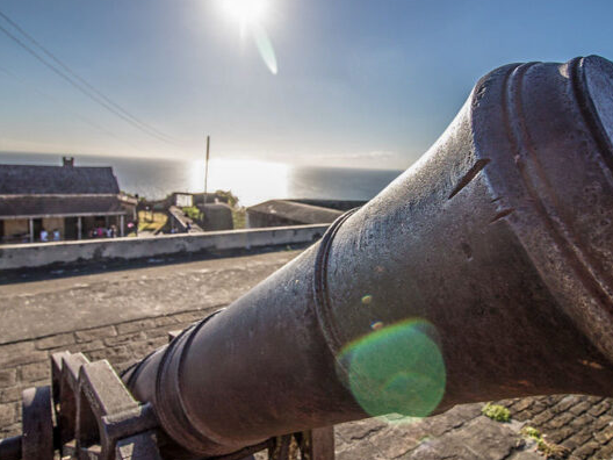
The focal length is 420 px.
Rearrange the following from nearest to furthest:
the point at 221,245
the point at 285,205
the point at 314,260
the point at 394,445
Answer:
the point at 314,260
the point at 394,445
the point at 221,245
the point at 285,205

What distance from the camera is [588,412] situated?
4108mm

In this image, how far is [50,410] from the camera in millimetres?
2822

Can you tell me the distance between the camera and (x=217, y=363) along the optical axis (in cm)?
165

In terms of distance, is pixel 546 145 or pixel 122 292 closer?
pixel 546 145

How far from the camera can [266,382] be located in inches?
55.8

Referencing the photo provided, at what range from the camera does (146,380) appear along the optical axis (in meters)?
2.29

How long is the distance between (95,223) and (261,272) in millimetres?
23253

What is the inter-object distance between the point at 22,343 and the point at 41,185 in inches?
1045

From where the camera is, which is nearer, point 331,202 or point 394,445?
point 394,445

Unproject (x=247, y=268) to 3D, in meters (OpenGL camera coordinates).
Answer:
(-1.10, -0.74, -8.16)

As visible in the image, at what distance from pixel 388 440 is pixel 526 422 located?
1381mm

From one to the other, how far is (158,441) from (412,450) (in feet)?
7.13

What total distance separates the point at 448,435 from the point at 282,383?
2.87 metres

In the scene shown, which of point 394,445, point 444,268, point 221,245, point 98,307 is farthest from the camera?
point 221,245

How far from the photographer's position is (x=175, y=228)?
1091 inches

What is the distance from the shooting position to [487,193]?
0.71 m

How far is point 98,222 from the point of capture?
2758 cm

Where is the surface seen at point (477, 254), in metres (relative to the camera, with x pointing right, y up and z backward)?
(0.31, -0.04, -0.74)

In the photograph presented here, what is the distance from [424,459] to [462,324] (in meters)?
3.01

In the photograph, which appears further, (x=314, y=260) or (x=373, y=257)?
(x=314, y=260)

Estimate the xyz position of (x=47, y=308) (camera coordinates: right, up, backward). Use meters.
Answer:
(-3.49, -1.05, -5.97)

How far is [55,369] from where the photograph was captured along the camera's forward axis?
337cm
